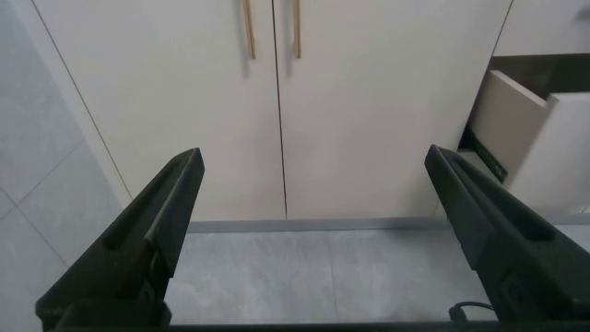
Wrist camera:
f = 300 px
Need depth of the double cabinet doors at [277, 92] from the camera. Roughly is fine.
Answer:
24 inches
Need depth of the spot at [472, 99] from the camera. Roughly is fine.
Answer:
24 inches
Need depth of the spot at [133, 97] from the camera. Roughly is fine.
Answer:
23 inches
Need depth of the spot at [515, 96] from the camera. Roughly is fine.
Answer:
21 inches
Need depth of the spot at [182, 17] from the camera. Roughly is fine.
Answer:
20 inches
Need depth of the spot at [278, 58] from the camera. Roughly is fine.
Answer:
22 inches
